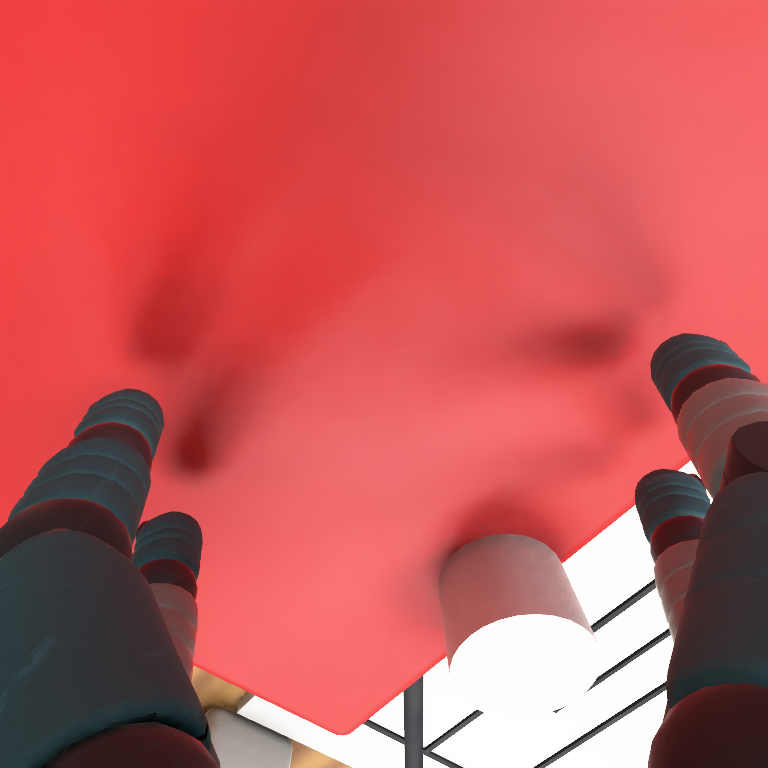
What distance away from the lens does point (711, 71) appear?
4.37 inches

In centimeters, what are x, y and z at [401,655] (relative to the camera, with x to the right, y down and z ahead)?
(0.7, 10.3, 18.7)

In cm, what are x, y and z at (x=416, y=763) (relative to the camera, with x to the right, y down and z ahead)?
(2.4, 27.7, 36.1)

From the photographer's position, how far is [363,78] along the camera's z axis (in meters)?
0.111

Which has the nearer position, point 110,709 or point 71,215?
point 110,709

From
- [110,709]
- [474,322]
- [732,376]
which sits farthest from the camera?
[474,322]

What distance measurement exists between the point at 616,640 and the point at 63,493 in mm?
344

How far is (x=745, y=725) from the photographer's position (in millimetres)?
37

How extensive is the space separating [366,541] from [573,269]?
0.105 m

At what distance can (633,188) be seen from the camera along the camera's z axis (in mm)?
121

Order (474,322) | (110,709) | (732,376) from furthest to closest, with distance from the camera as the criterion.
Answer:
(474,322)
(732,376)
(110,709)

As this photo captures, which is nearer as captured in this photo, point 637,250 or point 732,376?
point 732,376

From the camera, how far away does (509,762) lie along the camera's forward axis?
36.8cm

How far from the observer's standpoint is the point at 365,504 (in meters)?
0.159

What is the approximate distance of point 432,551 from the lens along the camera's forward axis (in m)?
0.167

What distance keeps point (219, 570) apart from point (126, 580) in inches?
4.61

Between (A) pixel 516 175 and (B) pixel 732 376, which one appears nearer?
(B) pixel 732 376

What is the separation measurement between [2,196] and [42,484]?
0.082 m

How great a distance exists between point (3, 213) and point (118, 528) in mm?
95

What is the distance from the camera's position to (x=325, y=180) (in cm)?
11.9

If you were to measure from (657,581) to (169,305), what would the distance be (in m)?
0.134

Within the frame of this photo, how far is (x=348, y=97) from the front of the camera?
0.369 ft

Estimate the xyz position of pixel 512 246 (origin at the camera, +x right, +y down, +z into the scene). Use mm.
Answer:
(33, -35, 126)
